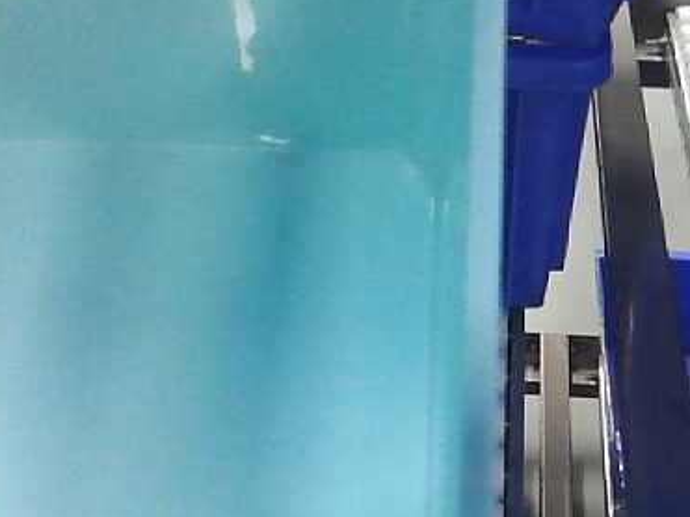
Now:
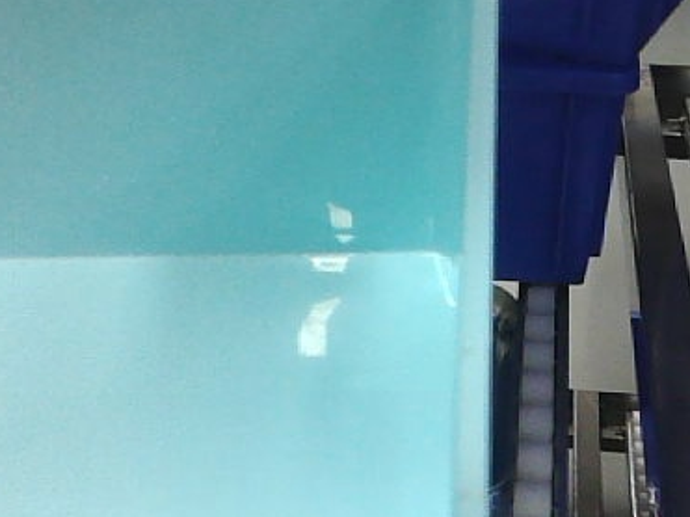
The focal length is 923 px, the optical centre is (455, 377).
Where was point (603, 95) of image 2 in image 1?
[565, 91]
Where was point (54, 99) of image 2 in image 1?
out of view
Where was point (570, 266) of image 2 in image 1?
[525, 287]
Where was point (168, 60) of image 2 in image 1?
out of view
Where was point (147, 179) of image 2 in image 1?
out of view
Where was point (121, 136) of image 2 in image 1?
out of view
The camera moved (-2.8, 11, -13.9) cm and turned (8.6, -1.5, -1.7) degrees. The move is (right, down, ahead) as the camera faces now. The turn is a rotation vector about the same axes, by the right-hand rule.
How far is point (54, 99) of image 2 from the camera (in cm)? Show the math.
Match in image 1: out of view, so can't triangulate
Estimated depth ~ 20.1 cm
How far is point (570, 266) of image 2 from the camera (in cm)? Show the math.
Match in image 1: (525, 287)
Lens distortion: small
With the camera's turn undone = (525, 287) rotated by (-8.6, 1.5, 1.7) degrees = (550, 428)
Shift in y = 428 - 266 = 162 px
Pixels from centre = 428 - 377 = 51 px
Depth = (focal length * move down - pixels from centre * move ahead) / shift = (923 * 11 - 51 * (-13.9)) / 162 = (10153 - (-708.9)) / 162 = 10861.9 / 162 = 67.0 cm
